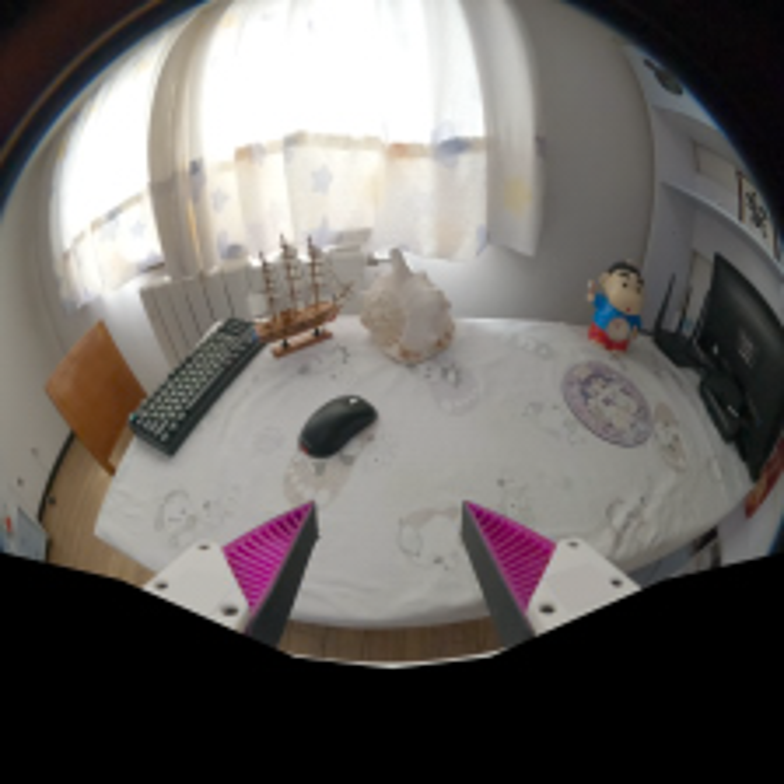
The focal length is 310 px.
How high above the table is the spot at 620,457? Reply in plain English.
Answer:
Relative to the table, the height of the spot at 620,457 is 0.00 metres.
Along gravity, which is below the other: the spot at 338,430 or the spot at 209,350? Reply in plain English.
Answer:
The one that's lower is the spot at 338,430.
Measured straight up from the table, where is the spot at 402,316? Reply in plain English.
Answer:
Relative to the table, the height of the spot at 402,316 is 0.08 metres.
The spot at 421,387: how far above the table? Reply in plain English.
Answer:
Measured up from the table, the spot at 421,387 is at 0.00 metres.
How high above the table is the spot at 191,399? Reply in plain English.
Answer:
Measured up from the table, the spot at 191,399 is at 0.04 metres.
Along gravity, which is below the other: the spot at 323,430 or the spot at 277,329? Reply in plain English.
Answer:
Of the spot at 323,430 and the spot at 277,329, the spot at 323,430 is lower.
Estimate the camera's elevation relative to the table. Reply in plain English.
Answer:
The lens's height over the table is 0.35 metres.
